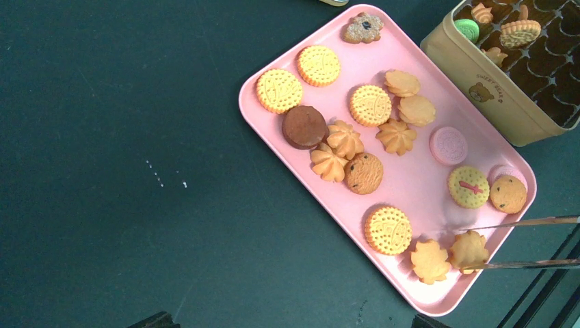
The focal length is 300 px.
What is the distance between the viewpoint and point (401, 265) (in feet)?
0.972

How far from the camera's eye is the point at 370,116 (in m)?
0.317

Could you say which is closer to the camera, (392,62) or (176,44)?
(176,44)

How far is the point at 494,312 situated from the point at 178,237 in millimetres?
327

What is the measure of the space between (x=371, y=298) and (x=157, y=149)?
0.249 m

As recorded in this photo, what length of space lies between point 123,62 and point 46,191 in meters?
0.139

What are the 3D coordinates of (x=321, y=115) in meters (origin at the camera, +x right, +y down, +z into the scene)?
(0.029, -0.052, 0.300)

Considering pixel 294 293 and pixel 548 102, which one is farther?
pixel 548 102

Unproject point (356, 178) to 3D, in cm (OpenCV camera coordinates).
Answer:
(6.4, 1.2, 29.6)

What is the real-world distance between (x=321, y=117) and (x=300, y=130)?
0.085 feet

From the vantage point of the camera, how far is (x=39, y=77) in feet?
0.911

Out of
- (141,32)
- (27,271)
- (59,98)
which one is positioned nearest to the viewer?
(27,271)

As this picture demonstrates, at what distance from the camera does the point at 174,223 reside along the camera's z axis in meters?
0.269

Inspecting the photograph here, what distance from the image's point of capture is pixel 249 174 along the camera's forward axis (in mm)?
292

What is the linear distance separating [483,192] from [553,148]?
137mm

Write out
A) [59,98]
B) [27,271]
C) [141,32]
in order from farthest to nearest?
[141,32]
[59,98]
[27,271]

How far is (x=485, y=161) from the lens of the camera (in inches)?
13.52

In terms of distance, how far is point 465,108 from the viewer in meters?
0.350

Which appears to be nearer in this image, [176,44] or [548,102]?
[176,44]

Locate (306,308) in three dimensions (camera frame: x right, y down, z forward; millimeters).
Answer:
(13, 131, 273)

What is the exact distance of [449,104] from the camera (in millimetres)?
352

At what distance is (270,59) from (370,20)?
0.429 ft

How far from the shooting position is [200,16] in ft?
1.059
